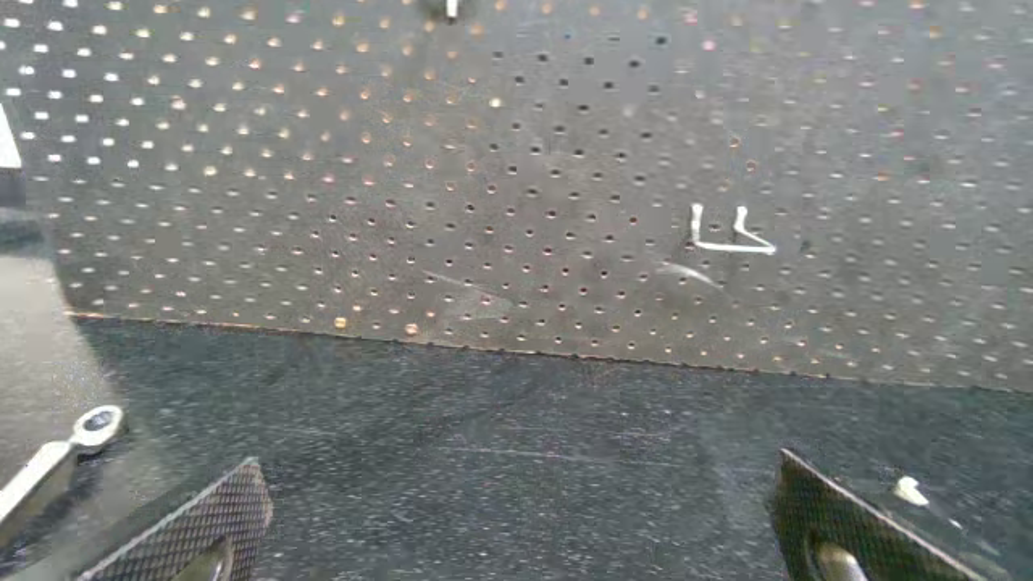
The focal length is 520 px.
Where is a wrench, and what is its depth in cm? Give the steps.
Pixel: (41, 481)
Edges: (36, 454), (68, 484)
Size in pixels = sqrt((68 - 36)**2 + (484 - 454)**2) = 44 px
Real size ~ 2.2 cm
Depth = focal length * real size / size in pixels = 520 * 2.2 / 44 = 26.0 cm
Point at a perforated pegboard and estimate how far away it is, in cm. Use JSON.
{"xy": [349, 168], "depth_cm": 32.8}
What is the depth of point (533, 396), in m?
0.339
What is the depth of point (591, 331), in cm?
36.7
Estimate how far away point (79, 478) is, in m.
0.266
